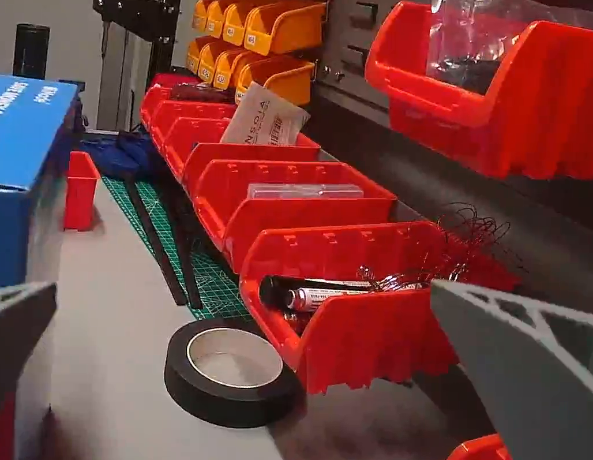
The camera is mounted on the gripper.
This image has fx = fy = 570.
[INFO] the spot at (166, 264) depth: 0.639 meters.
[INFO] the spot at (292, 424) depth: 0.452 meters.
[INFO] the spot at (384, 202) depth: 0.504 meters.
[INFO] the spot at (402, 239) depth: 0.449 meters.
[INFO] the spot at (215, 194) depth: 0.535 meters.
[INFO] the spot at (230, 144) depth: 0.589 meters.
